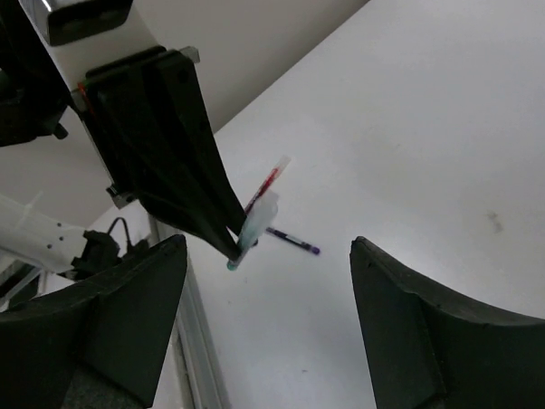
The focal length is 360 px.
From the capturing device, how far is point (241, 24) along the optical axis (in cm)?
73.2

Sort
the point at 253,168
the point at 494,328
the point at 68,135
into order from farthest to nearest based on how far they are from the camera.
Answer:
1. the point at 68,135
2. the point at 253,168
3. the point at 494,328

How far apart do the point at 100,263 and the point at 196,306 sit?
16.8 centimetres

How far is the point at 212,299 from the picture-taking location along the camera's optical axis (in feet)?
1.83

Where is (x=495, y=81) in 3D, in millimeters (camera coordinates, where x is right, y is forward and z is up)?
(305, 471, 168)

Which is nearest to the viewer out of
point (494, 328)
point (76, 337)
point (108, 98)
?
point (494, 328)

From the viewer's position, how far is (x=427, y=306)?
0.249ft

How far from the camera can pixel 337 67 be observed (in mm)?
685

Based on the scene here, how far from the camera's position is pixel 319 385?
401 mm

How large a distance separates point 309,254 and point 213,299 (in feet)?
0.57

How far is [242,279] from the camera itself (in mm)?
545

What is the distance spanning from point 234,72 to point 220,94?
0.188ft

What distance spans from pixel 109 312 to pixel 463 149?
18.51 inches

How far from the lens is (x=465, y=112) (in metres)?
0.47

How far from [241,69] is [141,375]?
768 millimetres

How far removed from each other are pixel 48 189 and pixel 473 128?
843 mm

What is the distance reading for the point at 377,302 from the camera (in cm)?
10.7

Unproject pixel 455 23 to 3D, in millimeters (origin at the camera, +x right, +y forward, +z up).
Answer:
(302, 567, 298)

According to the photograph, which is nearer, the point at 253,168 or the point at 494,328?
the point at 494,328

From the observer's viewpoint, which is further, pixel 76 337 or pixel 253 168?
pixel 253 168

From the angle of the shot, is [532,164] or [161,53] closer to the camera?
[161,53]

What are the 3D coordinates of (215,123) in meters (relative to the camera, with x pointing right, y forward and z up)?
(-0.134, 0.845, 0.193)

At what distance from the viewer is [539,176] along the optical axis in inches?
14.99
